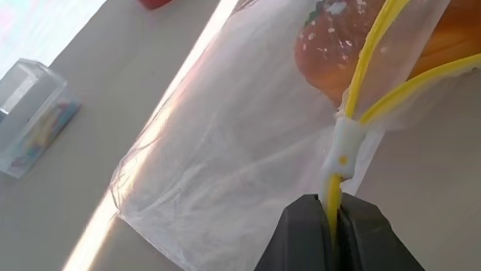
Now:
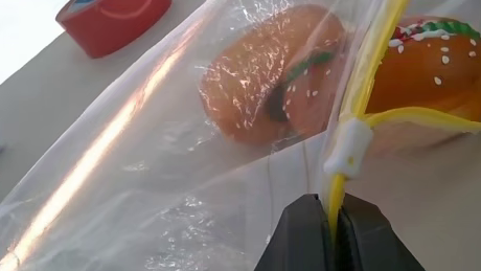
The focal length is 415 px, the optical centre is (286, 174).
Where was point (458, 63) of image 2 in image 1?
moved
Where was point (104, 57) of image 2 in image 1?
[161, 6]
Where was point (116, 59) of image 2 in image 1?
[174, 7]
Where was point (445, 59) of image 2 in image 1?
moved
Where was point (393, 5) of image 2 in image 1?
moved
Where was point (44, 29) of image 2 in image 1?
out of view
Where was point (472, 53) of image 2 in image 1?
moved
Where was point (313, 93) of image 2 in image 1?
hidden
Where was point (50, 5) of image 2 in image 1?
out of view
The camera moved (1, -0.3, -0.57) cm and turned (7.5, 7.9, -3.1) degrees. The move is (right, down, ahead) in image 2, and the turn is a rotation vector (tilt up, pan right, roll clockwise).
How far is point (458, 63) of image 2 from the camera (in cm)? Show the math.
Same point in image 1: it moved, so can't triangulate
Depth by eye ≈ 14.1 cm
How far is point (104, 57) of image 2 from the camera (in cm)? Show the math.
Same point in image 1: (161, 6)
Lens distortion: small
With the camera's turn undone = (161, 6) rotated by (-7.5, -7.9, 3.1) degrees = (111, 52)
Disparity in x = 111 - 104 = 7 px, too small to triangulate
Depth by eye ≈ 41.4 cm
